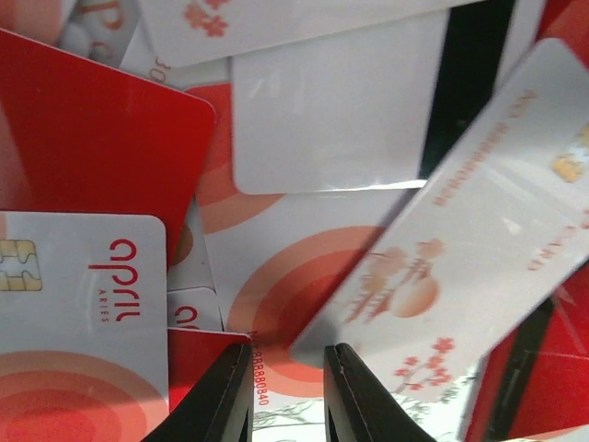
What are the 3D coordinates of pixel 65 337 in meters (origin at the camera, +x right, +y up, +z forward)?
(-0.045, -0.023, 0.076)

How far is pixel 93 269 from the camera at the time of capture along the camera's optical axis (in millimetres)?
71

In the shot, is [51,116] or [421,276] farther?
[421,276]

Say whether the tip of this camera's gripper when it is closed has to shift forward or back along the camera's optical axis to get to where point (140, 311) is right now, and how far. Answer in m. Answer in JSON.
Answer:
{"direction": "back", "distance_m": 0.018}

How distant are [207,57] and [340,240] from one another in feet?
0.140

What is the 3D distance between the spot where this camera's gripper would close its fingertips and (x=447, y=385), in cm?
5.0

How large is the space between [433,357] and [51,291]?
91mm

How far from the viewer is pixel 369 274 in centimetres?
8.8

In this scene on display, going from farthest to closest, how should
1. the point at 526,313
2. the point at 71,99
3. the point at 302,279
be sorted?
1. the point at 526,313
2. the point at 302,279
3. the point at 71,99

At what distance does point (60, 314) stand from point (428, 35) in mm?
83

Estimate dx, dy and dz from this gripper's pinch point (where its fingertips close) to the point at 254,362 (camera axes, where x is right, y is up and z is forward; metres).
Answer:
(-0.009, 0.001, -0.002)

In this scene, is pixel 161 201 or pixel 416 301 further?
pixel 416 301

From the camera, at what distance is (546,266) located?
0.323ft

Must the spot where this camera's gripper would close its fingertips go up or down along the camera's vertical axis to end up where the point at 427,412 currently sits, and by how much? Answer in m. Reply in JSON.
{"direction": "down", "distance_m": 0.023}

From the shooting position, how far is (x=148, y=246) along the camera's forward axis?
2.80 inches

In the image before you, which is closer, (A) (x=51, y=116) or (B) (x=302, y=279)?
(A) (x=51, y=116)

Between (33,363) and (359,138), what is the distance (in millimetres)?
78

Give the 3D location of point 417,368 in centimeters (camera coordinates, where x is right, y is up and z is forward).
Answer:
(3.3, -3.9, 10.7)

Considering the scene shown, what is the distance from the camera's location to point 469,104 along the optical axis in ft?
0.242

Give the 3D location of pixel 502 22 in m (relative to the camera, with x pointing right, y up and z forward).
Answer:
(0.035, 0.034, 0.068)

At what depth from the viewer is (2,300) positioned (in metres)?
0.070

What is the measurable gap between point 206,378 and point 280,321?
2.2 cm

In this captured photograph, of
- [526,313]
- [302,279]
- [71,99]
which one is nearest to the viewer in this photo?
[71,99]

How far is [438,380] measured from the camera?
0.365ft

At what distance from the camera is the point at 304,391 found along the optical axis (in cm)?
10.2

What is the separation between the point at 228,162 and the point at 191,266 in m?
0.022

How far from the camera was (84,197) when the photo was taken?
0.215ft
